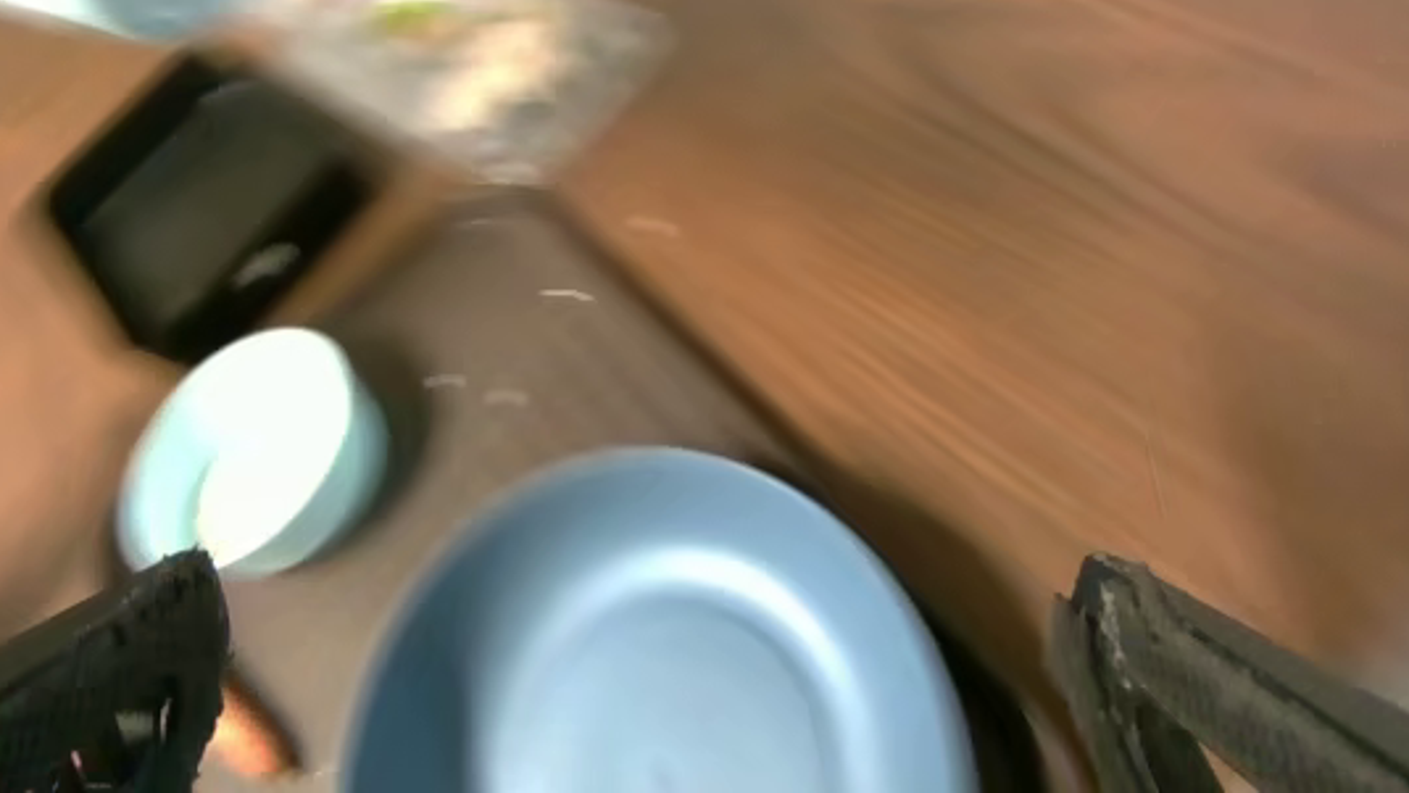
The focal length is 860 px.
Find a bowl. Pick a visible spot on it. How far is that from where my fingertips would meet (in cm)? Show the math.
Where the fingertips would meet: at (630, 629), depth ≈ 9.5 cm
Bowl: at (262, 449), depth ≈ 44.1 cm
Forward = object depth - fingertip depth = 44.1 - 9.5 = 34.6 cm
Right of the fingertips ≈ -19.1 cm
Down from the fingertips ≈ 3.4 cm
Straight-line distance = √(forward² + right² + down²) = √(34.6² + (-19.1)² + 3.4²) = 39.7 cm
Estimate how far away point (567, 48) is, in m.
0.518
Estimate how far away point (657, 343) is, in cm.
38.5
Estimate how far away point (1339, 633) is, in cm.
24.3
